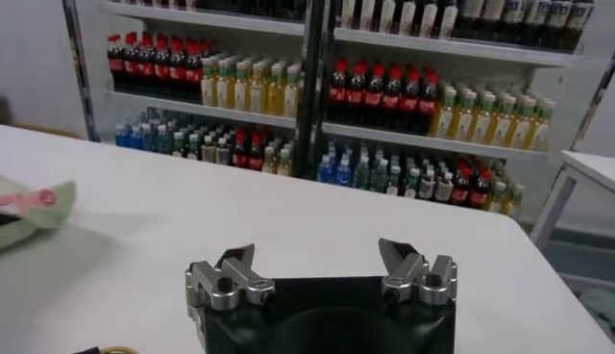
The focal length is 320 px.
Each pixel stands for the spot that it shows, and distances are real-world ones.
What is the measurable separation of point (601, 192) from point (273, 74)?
1143 mm

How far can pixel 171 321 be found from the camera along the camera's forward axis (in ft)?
1.036

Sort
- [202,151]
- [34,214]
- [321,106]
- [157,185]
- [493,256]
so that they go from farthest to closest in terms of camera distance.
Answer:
[202,151]
[321,106]
[157,185]
[493,256]
[34,214]

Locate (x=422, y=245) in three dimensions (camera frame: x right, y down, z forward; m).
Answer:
(0.165, 0.096, 0.472)

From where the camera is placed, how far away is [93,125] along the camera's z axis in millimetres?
1413

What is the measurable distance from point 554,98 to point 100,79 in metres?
1.917

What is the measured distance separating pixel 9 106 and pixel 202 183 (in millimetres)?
2609

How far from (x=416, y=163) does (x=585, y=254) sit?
1.401 m

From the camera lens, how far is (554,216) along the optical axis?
1.089 m

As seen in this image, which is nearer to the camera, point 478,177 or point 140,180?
point 140,180

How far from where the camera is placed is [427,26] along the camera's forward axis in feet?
3.779

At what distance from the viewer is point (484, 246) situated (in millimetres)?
486

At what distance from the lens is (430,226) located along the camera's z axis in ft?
1.718

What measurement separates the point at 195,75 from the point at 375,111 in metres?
0.761

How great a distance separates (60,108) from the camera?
2183 millimetres

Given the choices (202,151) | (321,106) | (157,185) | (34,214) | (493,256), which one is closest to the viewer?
(34,214)

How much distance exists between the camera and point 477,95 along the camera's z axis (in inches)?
47.66

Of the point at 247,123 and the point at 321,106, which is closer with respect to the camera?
the point at 321,106

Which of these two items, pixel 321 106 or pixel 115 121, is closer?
pixel 321 106

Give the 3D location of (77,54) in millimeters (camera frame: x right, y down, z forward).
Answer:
(-942, -509, 1272)

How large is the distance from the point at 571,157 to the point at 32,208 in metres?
1.325

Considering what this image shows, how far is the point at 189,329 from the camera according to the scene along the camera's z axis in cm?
31.0

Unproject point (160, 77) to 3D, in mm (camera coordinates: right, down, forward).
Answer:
(-641, -440, 1351)
